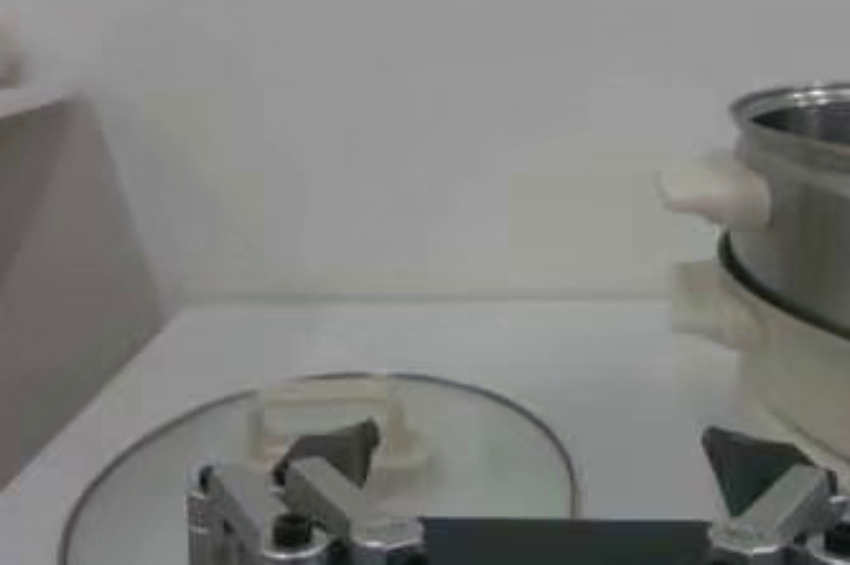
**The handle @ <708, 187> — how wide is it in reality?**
~4.6cm

